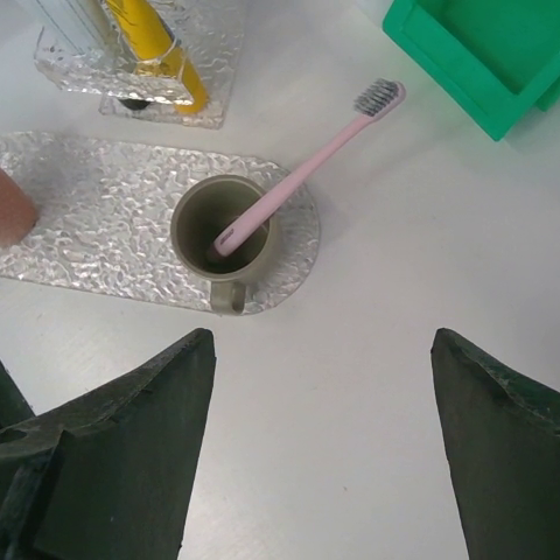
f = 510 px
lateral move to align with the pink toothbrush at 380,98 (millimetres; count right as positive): 26
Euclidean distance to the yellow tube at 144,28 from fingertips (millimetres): 240
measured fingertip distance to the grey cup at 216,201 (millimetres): 201
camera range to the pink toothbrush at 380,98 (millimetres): 228
